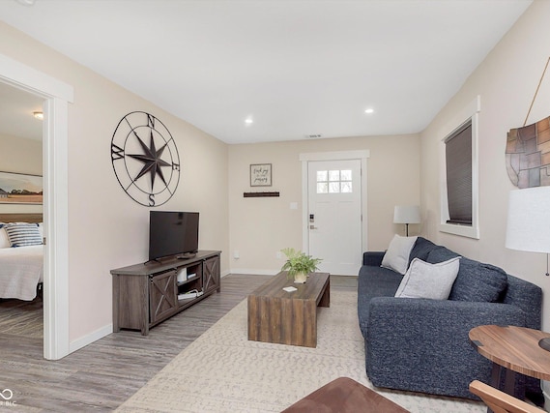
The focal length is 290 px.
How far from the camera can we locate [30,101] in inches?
133

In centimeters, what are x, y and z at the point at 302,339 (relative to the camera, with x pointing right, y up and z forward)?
(23, -113, 243)

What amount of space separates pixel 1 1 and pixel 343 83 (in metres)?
2.56

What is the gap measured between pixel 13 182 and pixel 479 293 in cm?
635

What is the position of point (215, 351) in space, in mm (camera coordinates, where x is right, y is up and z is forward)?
(-491, -1199, 2383)

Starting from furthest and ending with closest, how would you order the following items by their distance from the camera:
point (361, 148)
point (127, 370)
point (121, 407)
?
point (361, 148) > point (127, 370) > point (121, 407)

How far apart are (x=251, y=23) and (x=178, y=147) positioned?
232 centimetres

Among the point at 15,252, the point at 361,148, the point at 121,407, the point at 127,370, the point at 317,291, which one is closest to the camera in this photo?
the point at 121,407

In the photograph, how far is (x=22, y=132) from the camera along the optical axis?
4688mm

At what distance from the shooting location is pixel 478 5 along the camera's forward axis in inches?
68.0

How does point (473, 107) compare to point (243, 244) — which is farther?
point (243, 244)

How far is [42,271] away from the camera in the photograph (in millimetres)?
3482

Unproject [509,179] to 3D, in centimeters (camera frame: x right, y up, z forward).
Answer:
(162, 19, 191)

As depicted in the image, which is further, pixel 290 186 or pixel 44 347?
pixel 290 186

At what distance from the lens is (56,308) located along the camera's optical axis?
2325 millimetres

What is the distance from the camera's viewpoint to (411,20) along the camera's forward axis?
1886mm

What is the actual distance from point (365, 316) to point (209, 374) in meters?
1.19

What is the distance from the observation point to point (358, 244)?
16.1 ft

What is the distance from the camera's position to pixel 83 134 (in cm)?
258

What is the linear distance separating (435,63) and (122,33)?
98.5 inches

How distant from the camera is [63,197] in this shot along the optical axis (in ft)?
7.76

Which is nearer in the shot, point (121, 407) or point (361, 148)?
point (121, 407)

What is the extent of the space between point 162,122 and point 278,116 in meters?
1.47
